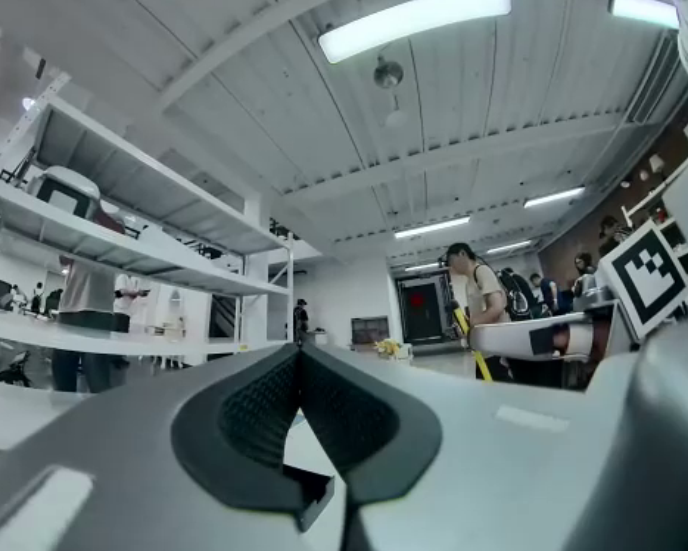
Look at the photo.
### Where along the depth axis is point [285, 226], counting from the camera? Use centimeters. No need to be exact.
Roughly 292 centimeters.

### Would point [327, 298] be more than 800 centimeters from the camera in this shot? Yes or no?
No.

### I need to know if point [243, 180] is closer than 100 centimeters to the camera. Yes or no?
No.

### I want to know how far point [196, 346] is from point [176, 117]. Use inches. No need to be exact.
Roughly 70 inches.

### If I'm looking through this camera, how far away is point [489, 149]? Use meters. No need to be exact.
Roughly 2.07 meters.

